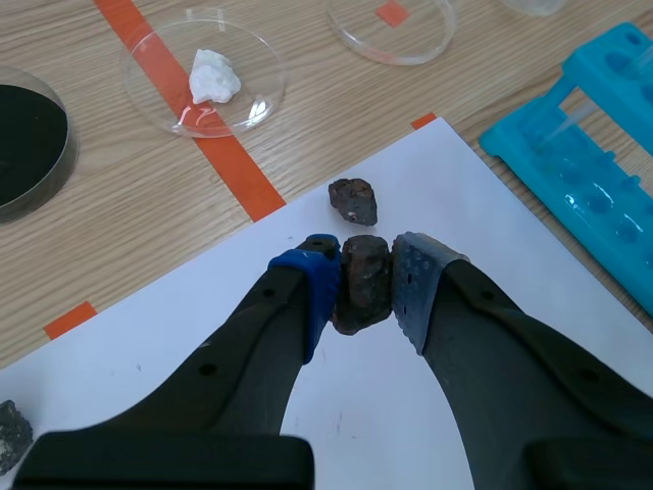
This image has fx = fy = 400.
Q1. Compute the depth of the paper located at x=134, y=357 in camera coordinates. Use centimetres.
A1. Seen from the camera, the paper located at x=134, y=357 lies at a depth of 16.9 cm.

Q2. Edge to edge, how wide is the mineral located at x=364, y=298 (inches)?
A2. The physical width of the mineral located at x=364, y=298 comes out to 0.7 in.

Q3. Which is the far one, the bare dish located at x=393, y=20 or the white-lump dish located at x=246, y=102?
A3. Of the bare dish located at x=393, y=20 and the white-lump dish located at x=246, y=102, the one farther from the camera is the bare dish.

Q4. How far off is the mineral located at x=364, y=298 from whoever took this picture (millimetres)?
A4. The z-distance from the camera to the mineral located at x=364, y=298 is 146 mm.

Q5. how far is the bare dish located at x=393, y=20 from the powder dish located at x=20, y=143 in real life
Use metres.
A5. The bare dish located at x=393, y=20 lies at a distance from the powder dish located at x=20, y=143 of about 0.241 m.

